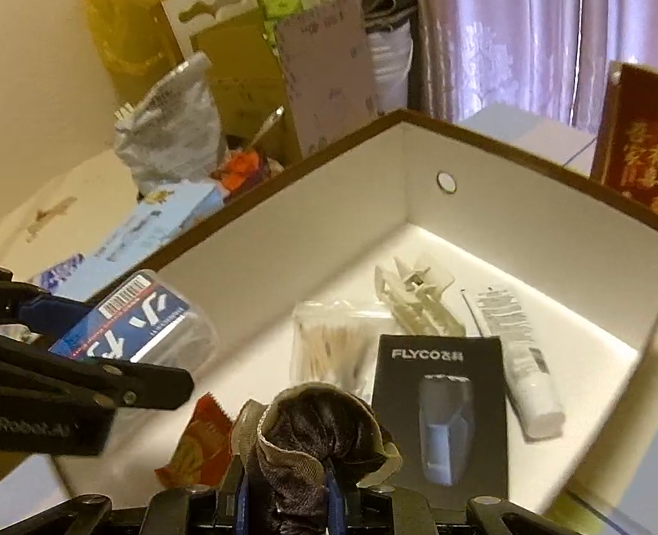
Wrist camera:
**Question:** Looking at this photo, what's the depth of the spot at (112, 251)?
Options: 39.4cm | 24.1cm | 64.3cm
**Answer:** 64.3cm

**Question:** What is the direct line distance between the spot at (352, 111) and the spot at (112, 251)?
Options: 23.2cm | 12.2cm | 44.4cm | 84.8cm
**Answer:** 84.8cm

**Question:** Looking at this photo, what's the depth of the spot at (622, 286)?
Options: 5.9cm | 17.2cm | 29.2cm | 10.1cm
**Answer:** 29.2cm

